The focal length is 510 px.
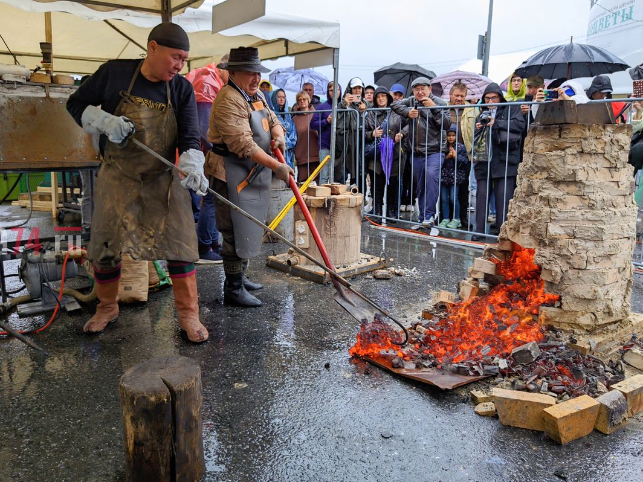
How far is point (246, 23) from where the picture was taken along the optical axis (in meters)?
5.67

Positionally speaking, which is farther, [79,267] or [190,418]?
[79,267]

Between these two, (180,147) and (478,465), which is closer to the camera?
(478,465)

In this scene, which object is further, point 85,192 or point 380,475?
point 85,192

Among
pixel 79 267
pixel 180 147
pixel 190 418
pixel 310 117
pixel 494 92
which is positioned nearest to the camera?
pixel 190 418

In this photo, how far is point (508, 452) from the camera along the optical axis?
8.65ft

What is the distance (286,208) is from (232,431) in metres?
3.64

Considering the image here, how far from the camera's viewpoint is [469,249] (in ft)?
23.1

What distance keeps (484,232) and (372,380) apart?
4634mm

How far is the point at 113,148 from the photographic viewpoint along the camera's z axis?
3724 millimetres

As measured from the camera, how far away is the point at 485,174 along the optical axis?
7.37 metres

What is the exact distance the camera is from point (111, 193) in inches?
149

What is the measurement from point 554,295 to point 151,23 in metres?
5.12

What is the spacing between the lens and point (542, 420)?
281 centimetres

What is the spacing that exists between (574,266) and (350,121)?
5792 millimetres

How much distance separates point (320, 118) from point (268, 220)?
2.72 m

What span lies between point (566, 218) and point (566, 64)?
279 inches

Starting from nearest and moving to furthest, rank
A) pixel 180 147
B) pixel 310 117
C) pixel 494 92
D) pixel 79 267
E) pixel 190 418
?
pixel 190 418, pixel 180 147, pixel 79 267, pixel 494 92, pixel 310 117

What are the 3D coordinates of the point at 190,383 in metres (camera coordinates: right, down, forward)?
(-0.57, 0.62, 2.22)

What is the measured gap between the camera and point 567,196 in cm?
377

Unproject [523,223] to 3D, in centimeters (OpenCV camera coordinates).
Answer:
(158, -13, 403)

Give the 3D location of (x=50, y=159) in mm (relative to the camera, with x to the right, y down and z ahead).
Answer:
(-2435, -736, 4587)

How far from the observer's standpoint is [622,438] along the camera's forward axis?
276 cm
